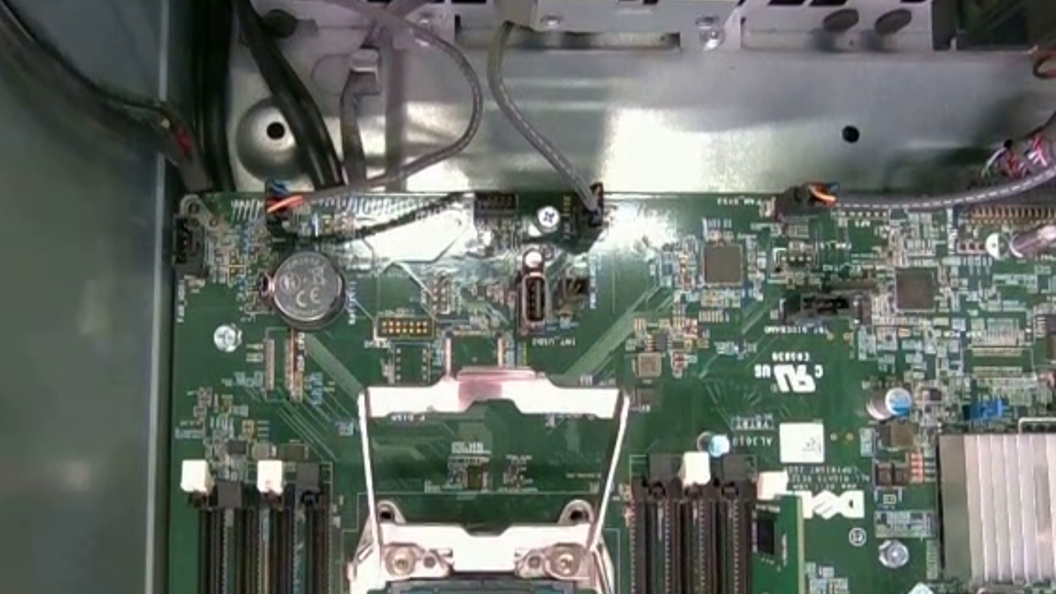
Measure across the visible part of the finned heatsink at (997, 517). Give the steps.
Physical size ≈ 4.2 cm
Endpoints: (997, 435), (997, 583)
Size in the image = 583 − 435 = 148 px
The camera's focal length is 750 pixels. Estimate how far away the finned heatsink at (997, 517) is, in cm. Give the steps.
Depth = focal length × physical size ÷ size in the image = 750 × 4.2 ÷ 148 = 21.3 cm
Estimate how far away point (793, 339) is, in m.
0.220
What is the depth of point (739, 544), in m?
0.210
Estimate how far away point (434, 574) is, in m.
0.208
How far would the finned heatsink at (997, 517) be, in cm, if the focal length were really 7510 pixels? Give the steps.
Depth = focal length × physical size ÷ size in the image = 7510 × 4.2 ÷ 148 = 213.1 cm
